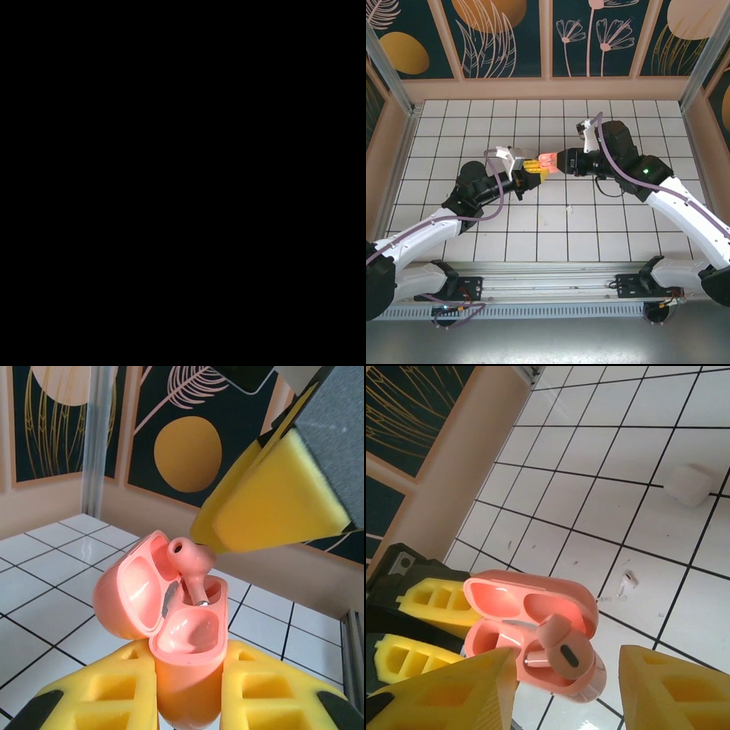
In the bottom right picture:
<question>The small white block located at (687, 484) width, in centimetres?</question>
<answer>5.6 cm.</answer>
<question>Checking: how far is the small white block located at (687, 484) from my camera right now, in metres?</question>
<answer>0.393 m.</answer>
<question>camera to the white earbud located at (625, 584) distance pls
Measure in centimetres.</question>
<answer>41.1 cm.</answer>
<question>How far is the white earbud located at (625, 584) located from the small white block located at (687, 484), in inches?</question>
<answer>6.1 in.</answer>
